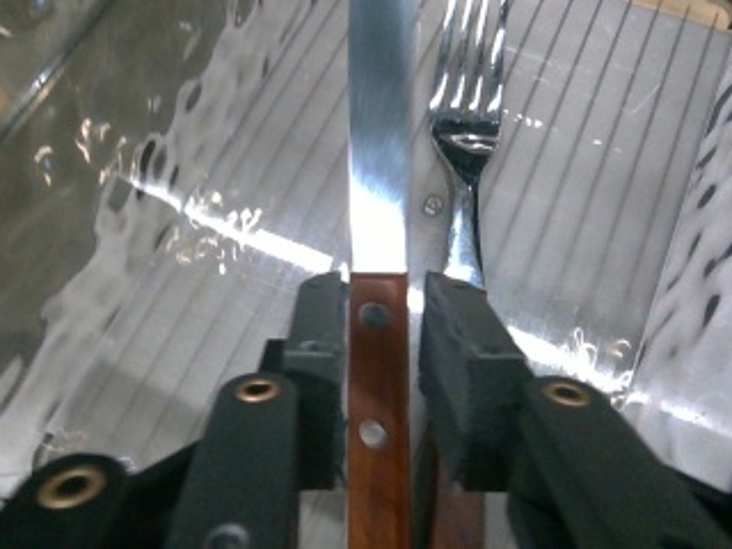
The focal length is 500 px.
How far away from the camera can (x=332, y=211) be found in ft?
0.541

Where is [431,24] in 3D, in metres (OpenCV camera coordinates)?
(0.024, -0.095, 0.190)

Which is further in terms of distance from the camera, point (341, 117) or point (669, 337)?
point (341, 117)

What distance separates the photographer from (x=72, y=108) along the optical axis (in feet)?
0.328

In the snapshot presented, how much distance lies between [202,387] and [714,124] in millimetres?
190

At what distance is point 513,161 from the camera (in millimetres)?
173

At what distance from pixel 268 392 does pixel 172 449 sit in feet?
0.308

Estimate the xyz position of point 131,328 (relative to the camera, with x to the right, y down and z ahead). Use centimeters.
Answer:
(-7.4, 1.7, 15.1)

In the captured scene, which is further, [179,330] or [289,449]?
[179,330]

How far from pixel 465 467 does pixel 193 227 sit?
0.121 meters

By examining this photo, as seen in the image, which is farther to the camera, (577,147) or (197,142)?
(577,147)

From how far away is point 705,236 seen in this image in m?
0.149

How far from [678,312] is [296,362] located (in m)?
0.122

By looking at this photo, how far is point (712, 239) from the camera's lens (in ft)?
0.476

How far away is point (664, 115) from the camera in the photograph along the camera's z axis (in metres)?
0.180

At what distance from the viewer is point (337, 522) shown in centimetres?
12.4

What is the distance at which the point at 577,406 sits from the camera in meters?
0.066

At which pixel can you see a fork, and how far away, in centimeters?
(467, 138), 17.2 centimeters
